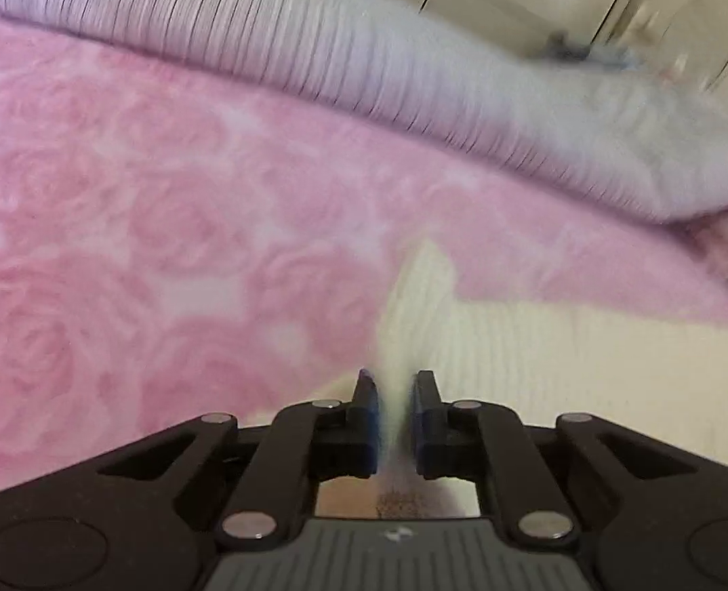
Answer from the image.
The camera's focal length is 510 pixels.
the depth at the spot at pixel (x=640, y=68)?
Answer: 152.5 cm
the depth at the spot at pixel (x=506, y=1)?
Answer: 179.0 cm
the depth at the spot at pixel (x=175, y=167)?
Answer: 34.6 cm
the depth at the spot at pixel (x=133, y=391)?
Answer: 20.0 cm
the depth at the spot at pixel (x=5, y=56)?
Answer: 35.3 cm
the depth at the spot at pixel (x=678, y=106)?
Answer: 95.0 cm
